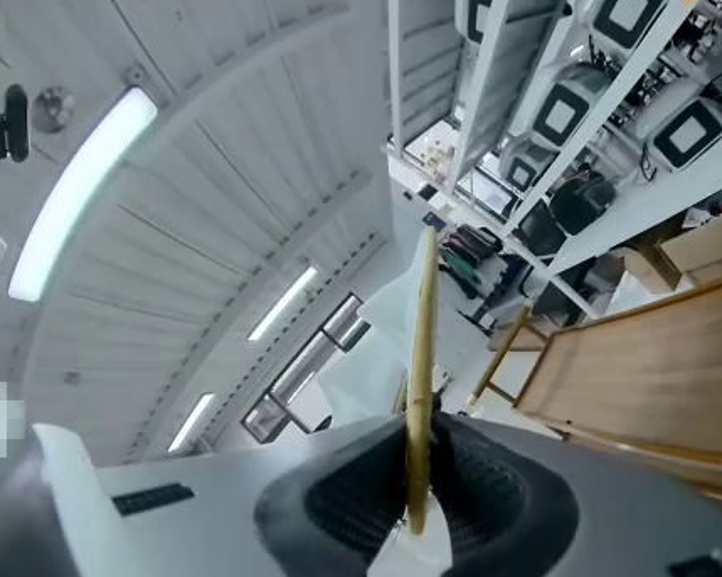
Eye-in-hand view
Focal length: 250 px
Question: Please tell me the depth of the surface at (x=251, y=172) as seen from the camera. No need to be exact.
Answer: 2.1 m

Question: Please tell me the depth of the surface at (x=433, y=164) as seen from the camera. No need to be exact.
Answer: 1.4 m

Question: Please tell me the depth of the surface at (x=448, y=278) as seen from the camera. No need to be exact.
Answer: 4.4 m

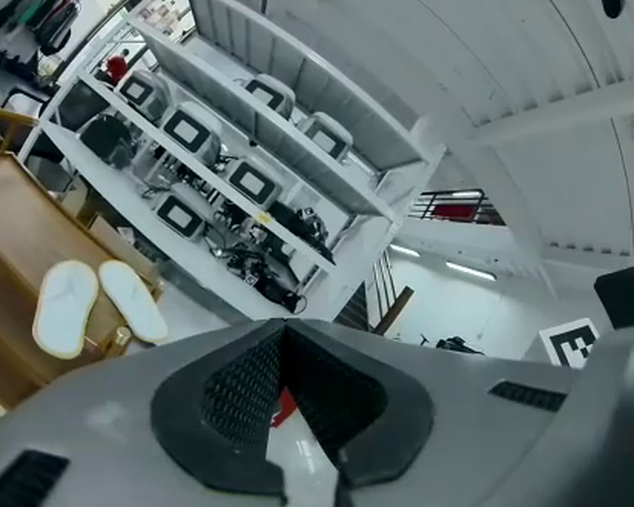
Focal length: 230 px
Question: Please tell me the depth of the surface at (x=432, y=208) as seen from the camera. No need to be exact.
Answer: 5.4 m

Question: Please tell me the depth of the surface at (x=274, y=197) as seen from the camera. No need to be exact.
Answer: 1.2 m

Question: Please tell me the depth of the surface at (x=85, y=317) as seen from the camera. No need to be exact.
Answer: 0.3 m

